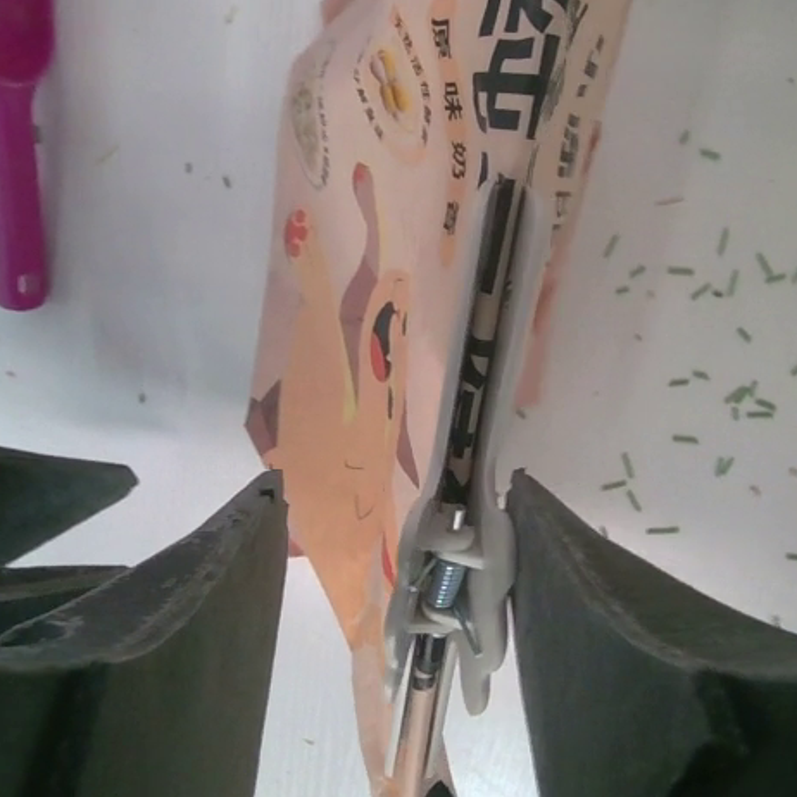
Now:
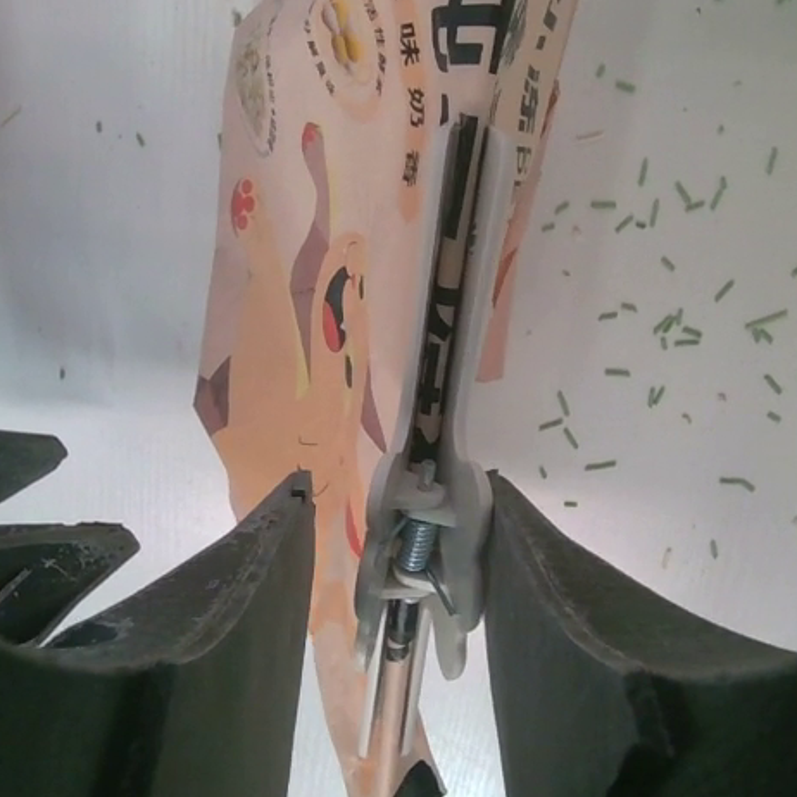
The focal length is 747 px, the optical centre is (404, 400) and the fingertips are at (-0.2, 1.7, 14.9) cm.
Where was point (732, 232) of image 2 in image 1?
out of view
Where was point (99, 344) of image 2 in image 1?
[173, 373]
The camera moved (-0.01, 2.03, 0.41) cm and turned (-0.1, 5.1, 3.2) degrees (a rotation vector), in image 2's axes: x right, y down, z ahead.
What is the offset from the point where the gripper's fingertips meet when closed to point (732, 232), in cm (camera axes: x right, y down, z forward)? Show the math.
Same point in image 1: out of view, so can't triangulate
Estimated depth ≈ 27.1 cm
Right of the camera = (x - centre x) · depth / focal length = (732 - 404) · 27.1 / 747 = 11.9 cm
Down from the camera = (y - centre y) · depth / focal length = (232 - 400) · 27.1 / 747 = -6.1 cm
Offset = (right, down, depth) - fingertips = (11.9, -6.1, 27.1) - (-0.2, 1.7, 14.9) = (12.1, -7.8, 12.2) cm
Between the fingers? no
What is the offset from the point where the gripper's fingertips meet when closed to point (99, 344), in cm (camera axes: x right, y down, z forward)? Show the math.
Same point in image 1: (173, 373)
Lens distortion: small
Without the rotation = (173, 373) rotated by (0.1, -5.1, -3.2) degrees = (97, 386)
Disparity in y = 386 - 344 = 42 px
Pixels from centre = 386 - 400 = -14 px
Depth = (focal length · move down - pixels from centre · move ahead) / disparity = (747 · 2.03 - (-14) · 0.41) / 42 = (1516.41 - (-5.74)) / 42 = 1522.15 / 42 = 36.2 cm
Right of the camera ≈ -14.9 cm
Down from the camera ≈ -2.8 cm
Offset = (right, down, depth) - fingertips = (-14.9, -2.8, 36.2) - (-0.2, 1.7, 14.9) = (-14.7, -4.5, 21.3) cm
Between the fingers? no
